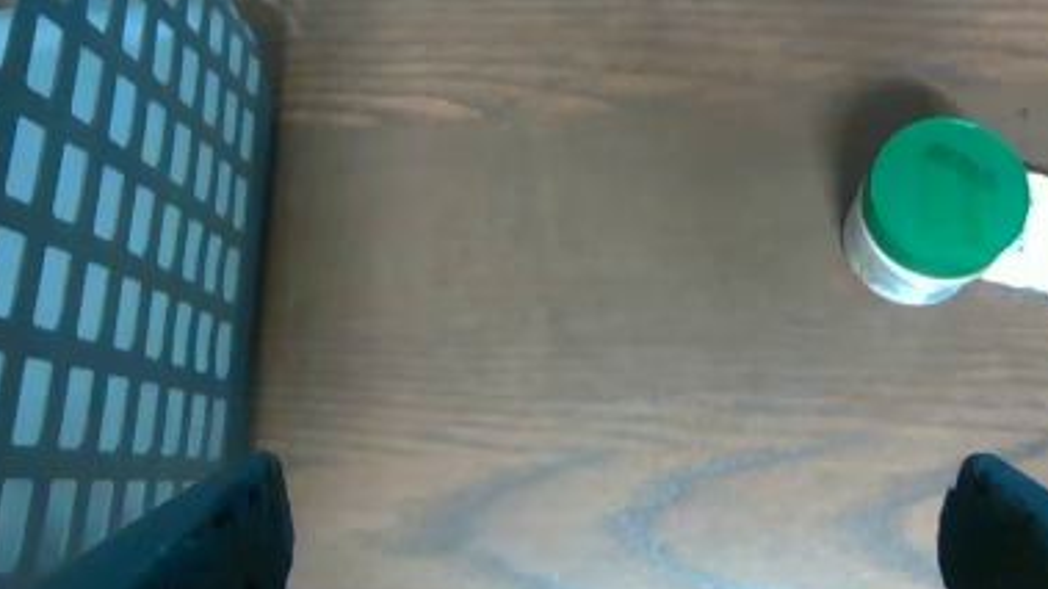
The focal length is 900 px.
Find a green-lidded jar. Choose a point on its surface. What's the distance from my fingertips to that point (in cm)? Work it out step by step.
Where the fingertips would meet: at (600, 504), depth ≈ 9.5 cm
Green-lidded jar: at (938, 214), depth ≈ 36.7 cm
Forward = object depth - fingertip depth = 36.7 - 9.5 = 27.2 cm
Right of the fingertips ≈ 13.6 cm
Down from the fingertips ≈ -2.2 cm
Distance = √(forward² + right² + down²) = √(27.2² + 13.6² + (-2.2)²) = 30.5 cm
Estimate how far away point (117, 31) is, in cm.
33.0
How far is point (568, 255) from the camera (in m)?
0.467
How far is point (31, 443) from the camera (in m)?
0.271
